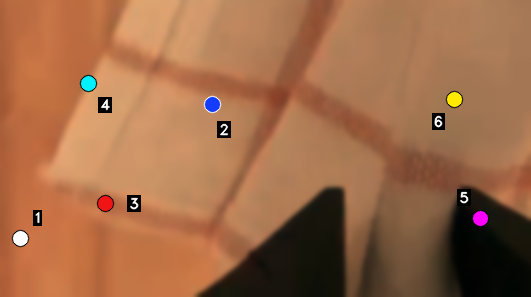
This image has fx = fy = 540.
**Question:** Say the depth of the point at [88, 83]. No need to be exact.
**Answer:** It's about 17 centimetres away.

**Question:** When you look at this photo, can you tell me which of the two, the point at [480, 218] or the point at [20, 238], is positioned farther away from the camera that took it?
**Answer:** It's the point at [20, 238].

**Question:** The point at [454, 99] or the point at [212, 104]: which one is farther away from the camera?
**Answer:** The point at [212, 104] is the more distant one.

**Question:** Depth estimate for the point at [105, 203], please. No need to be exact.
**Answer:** Roughly 17 centimetres.

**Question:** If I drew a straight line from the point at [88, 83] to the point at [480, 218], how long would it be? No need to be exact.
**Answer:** 12 centimetres or so.

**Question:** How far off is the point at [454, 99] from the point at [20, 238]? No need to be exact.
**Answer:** My estimate is 14 centimetres.

